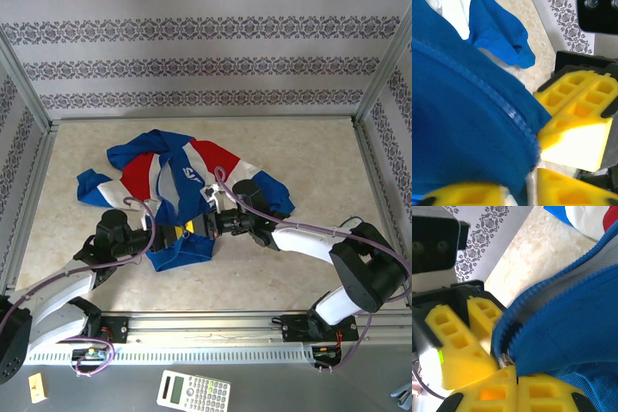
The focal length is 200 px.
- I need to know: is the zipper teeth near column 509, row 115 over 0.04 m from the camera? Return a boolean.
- true
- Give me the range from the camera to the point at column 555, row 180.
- 0.077 m
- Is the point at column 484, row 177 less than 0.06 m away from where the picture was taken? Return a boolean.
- false
